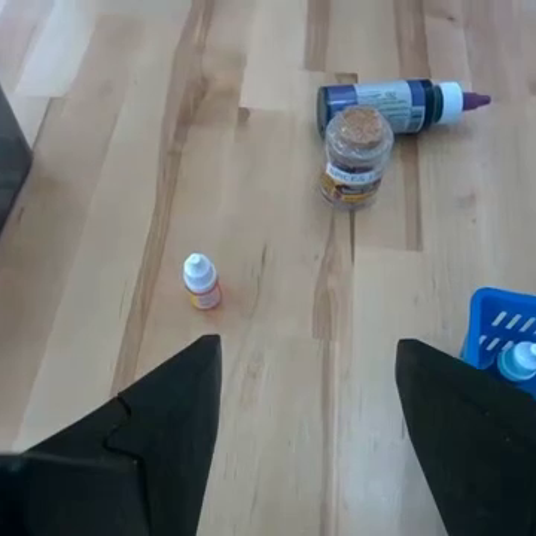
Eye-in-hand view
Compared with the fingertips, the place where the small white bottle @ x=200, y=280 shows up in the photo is higher.
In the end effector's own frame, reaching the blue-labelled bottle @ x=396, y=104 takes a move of 75 millimeters right, 51 millimeters up and 242 millimeters forward.
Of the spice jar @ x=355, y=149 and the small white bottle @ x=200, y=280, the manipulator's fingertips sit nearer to the small white bottle.
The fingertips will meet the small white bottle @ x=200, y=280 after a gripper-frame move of 46 millimeters left, 36 millimeters down and 143 millimeters forward.
